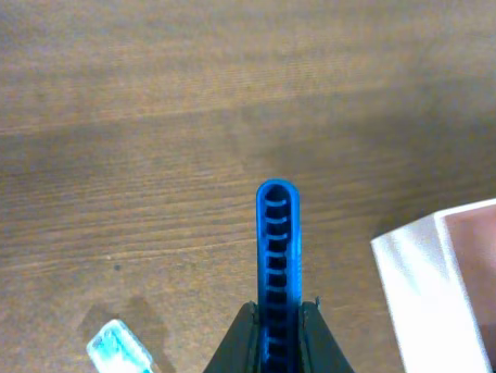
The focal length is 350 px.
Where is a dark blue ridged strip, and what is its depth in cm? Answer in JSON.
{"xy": [278, 195], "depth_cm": 8.7}
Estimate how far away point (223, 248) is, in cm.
24.2
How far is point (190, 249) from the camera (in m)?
0.241
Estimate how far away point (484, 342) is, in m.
0.235
